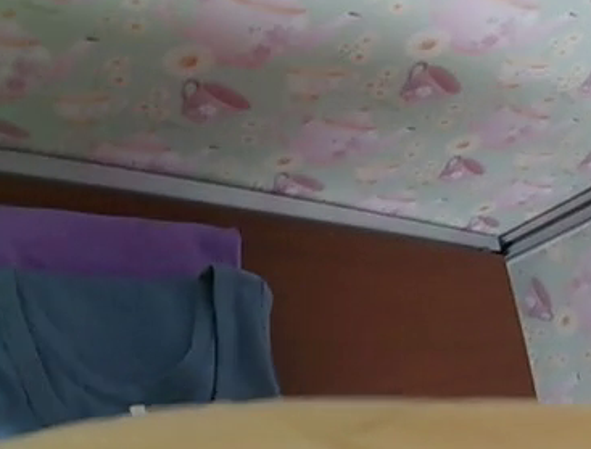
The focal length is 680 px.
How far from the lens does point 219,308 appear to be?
530 millimetres

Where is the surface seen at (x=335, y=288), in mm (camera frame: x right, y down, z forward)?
(40, 65, 688)

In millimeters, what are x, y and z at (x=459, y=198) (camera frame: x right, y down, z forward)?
(200, -32, 816)

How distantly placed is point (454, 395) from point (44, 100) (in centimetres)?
52.9

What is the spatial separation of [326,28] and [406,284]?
0.354 metres

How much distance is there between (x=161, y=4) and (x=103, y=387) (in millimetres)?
269

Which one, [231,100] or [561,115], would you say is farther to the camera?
[561,115]

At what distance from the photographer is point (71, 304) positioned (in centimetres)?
47.6

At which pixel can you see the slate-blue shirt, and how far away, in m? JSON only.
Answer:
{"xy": [99, 346], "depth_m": 0.475}

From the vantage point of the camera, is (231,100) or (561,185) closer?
(231,100)

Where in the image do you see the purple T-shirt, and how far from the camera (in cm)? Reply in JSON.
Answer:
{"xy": [103, 238], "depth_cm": 52.9}

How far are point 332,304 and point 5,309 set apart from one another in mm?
340

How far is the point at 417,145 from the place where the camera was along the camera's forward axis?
683mm

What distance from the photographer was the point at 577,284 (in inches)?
34.70

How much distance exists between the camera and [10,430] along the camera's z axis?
1.308 feet

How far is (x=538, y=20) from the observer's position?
51.7 cm

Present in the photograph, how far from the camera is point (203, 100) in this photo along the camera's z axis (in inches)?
21.60

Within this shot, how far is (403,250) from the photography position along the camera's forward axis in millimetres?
776
